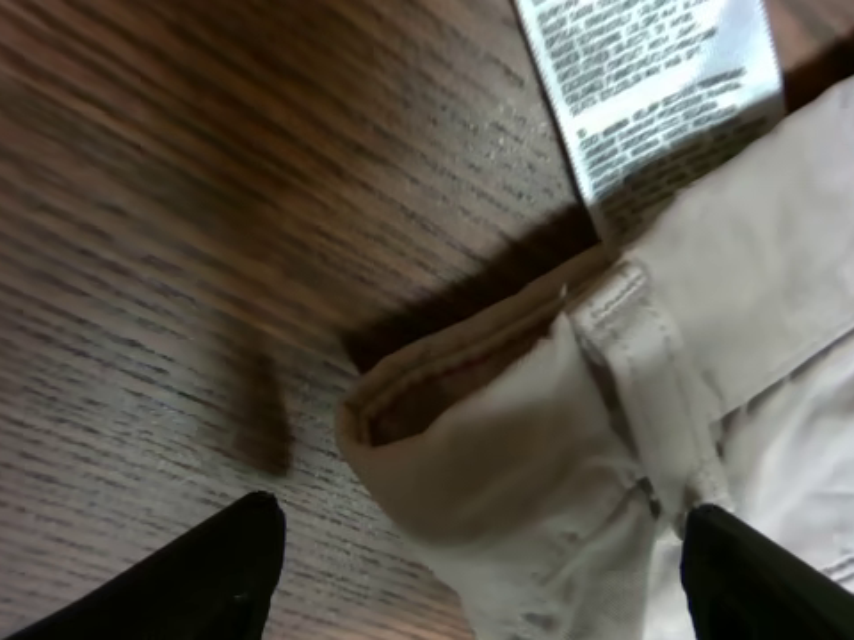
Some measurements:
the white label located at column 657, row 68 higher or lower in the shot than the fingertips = Higher.
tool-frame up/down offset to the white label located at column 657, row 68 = Up by 0.07 m.
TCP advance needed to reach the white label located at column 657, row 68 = 0.03 m.
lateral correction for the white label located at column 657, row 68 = Right.
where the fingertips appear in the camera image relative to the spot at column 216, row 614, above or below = Above.
